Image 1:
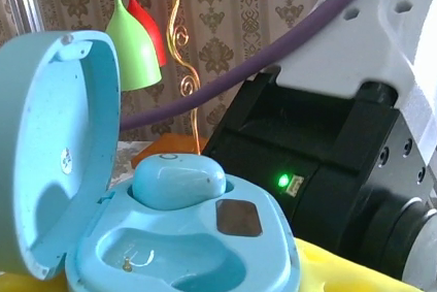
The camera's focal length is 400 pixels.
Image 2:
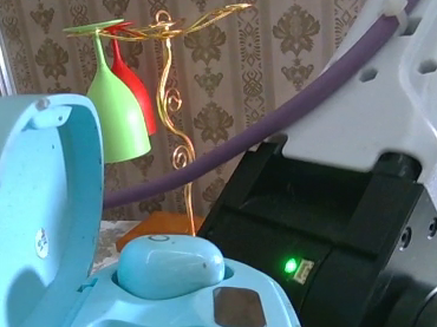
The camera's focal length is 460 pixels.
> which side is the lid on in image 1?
left
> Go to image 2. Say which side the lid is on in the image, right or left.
left
